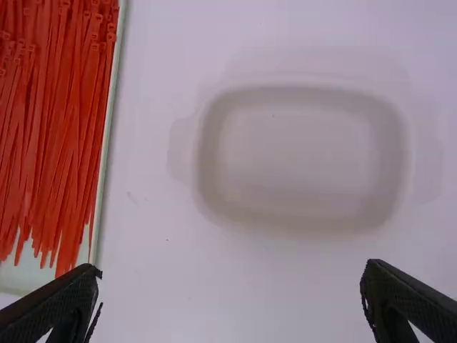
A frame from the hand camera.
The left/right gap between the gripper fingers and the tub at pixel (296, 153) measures 67 millimetres right.
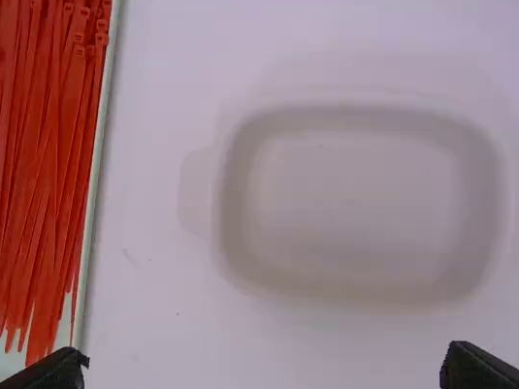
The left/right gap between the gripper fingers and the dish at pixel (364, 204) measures 74 millimetres right.
